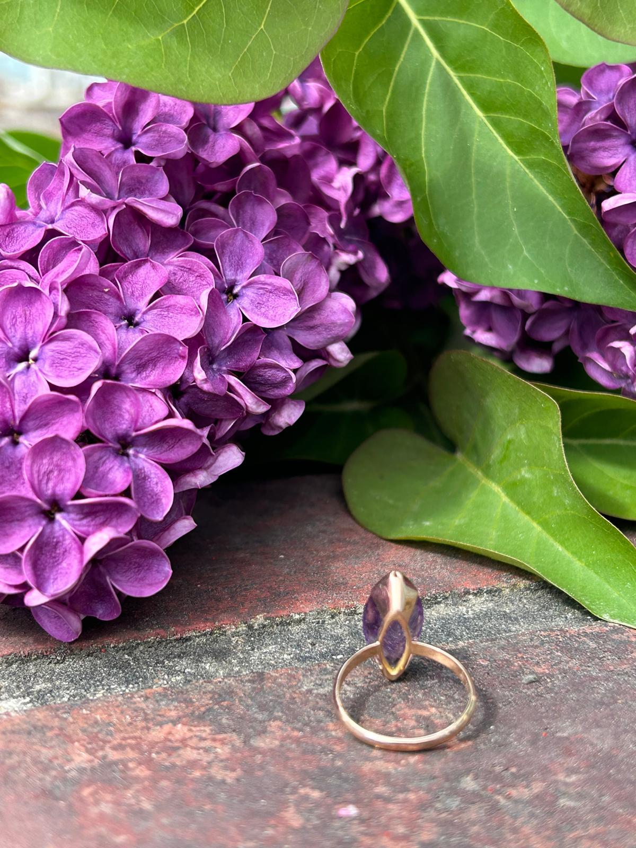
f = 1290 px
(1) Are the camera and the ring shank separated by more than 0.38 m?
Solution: No.
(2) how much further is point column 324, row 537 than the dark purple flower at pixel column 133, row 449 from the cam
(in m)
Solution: Something like 0.049 m.
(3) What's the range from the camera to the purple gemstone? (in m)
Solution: The depth is 0.187 m.
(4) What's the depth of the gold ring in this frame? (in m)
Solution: About 0.190 m.
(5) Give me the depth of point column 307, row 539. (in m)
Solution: 0.237 m.
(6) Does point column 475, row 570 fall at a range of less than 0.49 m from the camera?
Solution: Yes.
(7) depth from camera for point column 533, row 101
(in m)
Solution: Close to 0.213 m.
